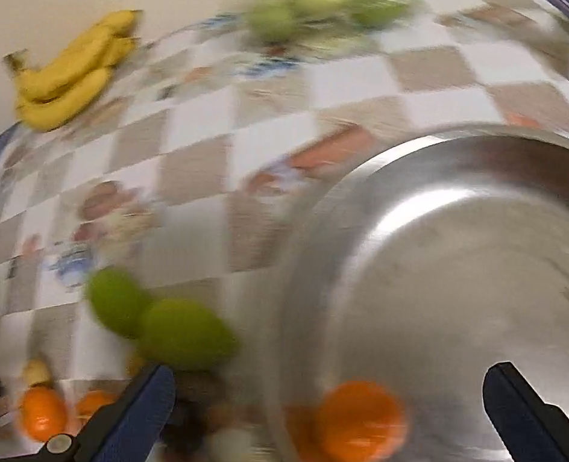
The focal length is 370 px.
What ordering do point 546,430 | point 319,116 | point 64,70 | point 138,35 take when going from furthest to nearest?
point 138,35, point 64,70, point 319,116, point 546,430

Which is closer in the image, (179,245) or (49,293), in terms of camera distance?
(179,245)

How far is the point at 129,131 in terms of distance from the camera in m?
0.34

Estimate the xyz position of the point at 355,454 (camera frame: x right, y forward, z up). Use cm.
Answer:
(2.7, 13.1, -9.2)

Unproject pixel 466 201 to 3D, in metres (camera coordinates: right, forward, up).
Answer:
(0.104, 0.193, 0.018)

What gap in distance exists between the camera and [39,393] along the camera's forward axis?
196 millimetres

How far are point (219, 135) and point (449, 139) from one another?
0.18 m

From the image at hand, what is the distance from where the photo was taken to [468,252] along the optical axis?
0.18 meters

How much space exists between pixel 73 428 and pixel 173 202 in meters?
0.18

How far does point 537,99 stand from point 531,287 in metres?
0.15

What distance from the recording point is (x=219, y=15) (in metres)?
0.43

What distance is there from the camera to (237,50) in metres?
0.36

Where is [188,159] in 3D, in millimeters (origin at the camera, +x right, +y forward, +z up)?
(-77, 287, 58)

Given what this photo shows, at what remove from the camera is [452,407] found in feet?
0.48

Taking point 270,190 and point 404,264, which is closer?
point 404,264

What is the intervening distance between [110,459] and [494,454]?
161 mm

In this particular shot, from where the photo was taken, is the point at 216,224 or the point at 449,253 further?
the point at 216,224

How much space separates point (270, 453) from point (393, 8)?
1.169ft

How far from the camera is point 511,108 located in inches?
8.67

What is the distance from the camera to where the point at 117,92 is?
40.5cm

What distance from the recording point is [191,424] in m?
0.18

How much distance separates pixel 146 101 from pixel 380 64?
0.24 m

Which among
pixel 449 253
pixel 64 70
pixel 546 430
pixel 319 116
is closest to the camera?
pixel 546 430
